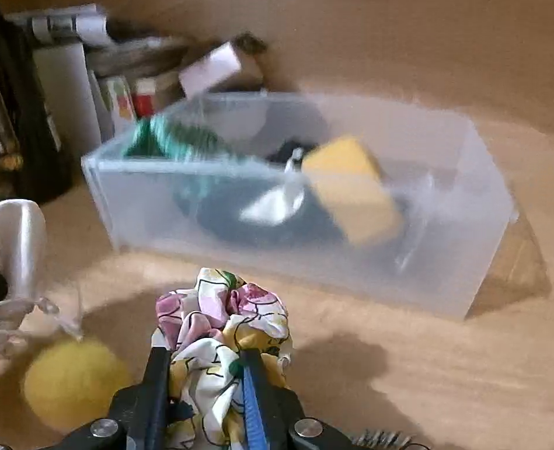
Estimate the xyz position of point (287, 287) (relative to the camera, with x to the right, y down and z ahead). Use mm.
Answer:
(6, 36, 207)

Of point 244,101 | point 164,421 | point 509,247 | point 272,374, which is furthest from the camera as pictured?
point 244,101

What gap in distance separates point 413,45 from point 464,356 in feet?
1.034

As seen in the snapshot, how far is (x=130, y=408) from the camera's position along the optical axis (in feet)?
0.244

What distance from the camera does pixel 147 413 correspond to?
0.230 ft

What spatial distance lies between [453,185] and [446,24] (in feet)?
0.595

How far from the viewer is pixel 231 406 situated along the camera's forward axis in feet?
0.295

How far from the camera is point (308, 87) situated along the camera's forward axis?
39.9cm

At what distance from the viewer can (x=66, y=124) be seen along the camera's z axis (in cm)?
36.4

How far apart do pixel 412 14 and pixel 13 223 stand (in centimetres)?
39.6

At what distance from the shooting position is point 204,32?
1.282ft

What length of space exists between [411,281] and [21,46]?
38.5 centimetres

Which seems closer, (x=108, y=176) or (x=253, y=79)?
(x=108, y=176)

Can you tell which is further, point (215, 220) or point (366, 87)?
point (366, 87)

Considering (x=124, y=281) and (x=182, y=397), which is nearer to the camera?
(x=182, y=397)

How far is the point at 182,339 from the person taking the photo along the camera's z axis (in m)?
0.109

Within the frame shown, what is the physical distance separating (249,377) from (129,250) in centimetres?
18.7

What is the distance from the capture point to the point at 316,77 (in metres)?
0.390

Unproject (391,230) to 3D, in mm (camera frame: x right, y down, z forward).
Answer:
(55, 2, 167)

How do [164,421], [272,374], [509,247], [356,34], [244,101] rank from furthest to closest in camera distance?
[356,34] > [244,101] > [509,247] > [272,374] > [164,421]

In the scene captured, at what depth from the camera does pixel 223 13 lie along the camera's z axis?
14.62 inches

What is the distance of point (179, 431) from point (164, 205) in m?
0.149

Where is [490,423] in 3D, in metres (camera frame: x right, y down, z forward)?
(0.105, 0.084, 0.126)
